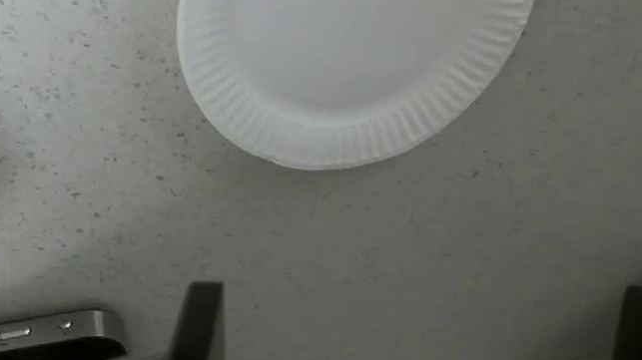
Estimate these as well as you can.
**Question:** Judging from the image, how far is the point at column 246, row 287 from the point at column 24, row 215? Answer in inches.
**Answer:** About 7.3 in, straight-line.

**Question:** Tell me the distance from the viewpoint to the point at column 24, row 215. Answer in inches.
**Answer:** It's 18.7 in away.

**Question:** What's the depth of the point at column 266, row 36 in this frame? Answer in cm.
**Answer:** Maybe 44.3 cm.

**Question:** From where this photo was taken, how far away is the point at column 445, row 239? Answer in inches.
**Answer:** Approximately 24.3 in.

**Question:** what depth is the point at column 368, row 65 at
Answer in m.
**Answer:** Maybe 0.480 m.

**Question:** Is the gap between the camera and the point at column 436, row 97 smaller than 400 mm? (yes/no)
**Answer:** No

